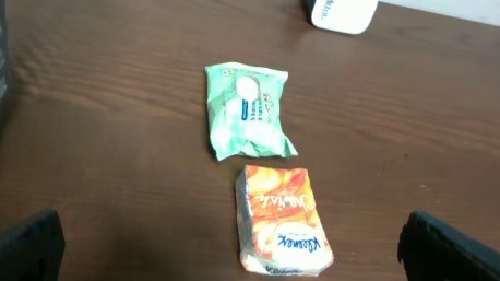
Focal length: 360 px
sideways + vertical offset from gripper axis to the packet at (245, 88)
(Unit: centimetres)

1.4 centimetres right / 5.3 centimetres down

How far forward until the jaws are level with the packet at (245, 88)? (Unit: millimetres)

220 millimetres

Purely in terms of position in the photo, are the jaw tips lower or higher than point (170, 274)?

higher

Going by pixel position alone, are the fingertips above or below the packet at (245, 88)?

below

